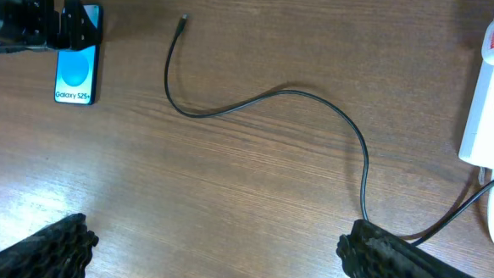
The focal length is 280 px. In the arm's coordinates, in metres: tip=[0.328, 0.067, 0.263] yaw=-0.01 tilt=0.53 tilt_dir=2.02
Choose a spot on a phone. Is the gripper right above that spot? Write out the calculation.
Phone: pixel (76, 62)
Spot straight below the gripper: (273, 166)
Gap right in the picture: about -0.310 m
Gap up in the picture: about 0.157 m
Picture right, in the arm's axes = (cos(yaw), sin(yaw)) = (cos(-0.01), sin(-0.01)) = (1.000, -0.010)
Picture up, in the arm's axes = (-sin(yaw), cos(yaw)) = (0.010, 1.000)
Move = gap right * picture right + gap up * picture up = -0.310 * (1.000, -0.010) + 0.157 * (0.010, 1.000) = (-0.308, 0.160) m
Goal = tip + move = (0.328, 0.067) + (-0.308, 0.160) = (0.020, 0.227) m
Distance to move = sqrt((-0.308)^2 + 0.160^2) = 0.347 m
Lined up (within 0.02 m)? 0.347 >= 0.02, so no
